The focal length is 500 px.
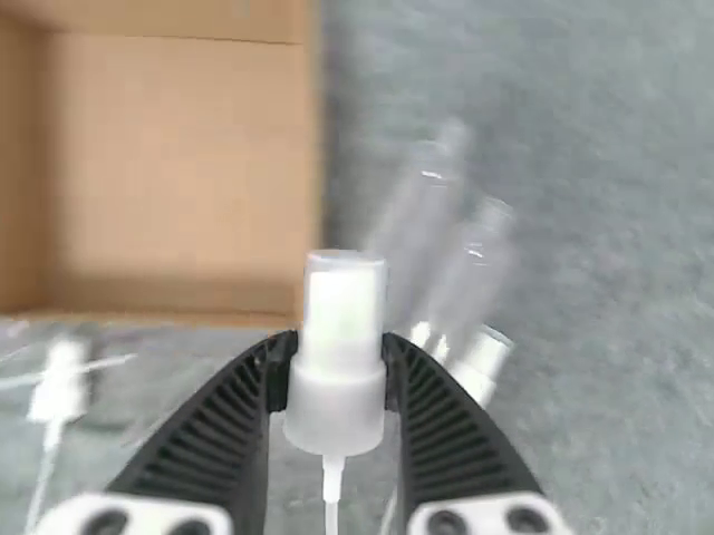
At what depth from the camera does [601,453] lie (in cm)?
29.5

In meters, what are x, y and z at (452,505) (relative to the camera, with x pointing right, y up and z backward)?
(0.013, -0.036, -0.077)

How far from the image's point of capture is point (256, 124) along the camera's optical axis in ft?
0.952

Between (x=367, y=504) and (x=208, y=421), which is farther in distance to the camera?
(x=367, y=504)

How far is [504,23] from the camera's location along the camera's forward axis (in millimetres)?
296

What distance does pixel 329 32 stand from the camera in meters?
0.284

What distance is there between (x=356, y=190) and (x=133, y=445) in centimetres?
18.9

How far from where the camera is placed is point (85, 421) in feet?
0.911

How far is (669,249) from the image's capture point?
29.6cm

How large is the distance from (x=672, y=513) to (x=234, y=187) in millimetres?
321

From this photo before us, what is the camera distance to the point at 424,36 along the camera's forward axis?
0.293 m

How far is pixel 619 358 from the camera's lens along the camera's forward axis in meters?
0.295

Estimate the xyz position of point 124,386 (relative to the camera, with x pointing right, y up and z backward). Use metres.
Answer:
(-0.134, -0.065, -0.279)

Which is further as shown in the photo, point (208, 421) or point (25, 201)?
point (25, 201)

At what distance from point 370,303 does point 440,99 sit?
202mm

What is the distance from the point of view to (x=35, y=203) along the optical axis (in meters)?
0.278

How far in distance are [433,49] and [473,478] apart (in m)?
0.266

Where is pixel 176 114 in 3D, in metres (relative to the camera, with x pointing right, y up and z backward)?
(-0.109, 0.088, -0.288)

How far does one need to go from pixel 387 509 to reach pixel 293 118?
231mm
